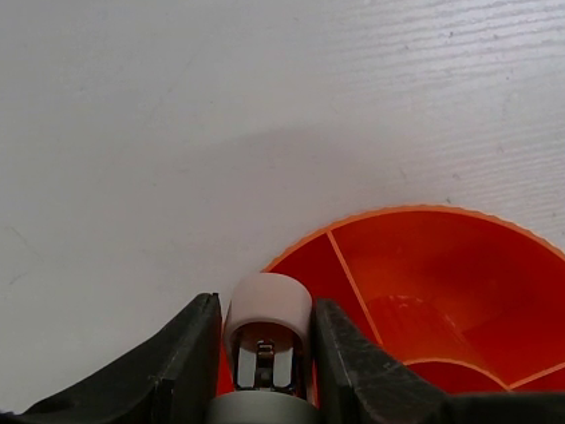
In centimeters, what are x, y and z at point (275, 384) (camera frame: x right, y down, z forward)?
(-0.2, 3.9, 11.5)

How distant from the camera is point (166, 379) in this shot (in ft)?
0.28

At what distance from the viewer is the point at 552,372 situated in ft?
0.57

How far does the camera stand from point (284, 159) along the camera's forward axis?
10.51 inches

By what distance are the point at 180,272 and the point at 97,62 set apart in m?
0.12

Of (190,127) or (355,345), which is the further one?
(190,127)

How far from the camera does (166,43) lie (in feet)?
0.89

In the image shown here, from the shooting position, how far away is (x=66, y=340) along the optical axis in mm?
282

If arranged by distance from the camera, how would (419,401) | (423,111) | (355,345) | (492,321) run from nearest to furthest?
(419,401) → (355,345) → (492,321) → (423,111)

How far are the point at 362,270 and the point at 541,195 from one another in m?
0.10

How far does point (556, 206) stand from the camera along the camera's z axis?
254 millimetres

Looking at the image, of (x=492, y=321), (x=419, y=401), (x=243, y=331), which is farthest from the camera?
(x=492, y=321)

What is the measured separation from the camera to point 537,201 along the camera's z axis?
0.836 feet

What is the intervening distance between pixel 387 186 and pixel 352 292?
4.10 inches

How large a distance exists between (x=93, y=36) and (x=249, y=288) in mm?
201

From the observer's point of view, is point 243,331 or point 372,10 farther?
point 372,10

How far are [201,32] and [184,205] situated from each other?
87 mm

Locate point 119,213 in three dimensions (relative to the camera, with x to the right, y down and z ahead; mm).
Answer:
(-85, 1, 276)

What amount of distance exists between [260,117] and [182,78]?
4.4 centimetres

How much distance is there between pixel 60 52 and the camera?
0.910 feet

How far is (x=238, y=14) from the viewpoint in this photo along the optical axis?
267 millimetres

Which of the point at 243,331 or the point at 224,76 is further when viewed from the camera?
the point at 224,76

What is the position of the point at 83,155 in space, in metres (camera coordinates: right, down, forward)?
(-0.104, -0.029, 0.278)
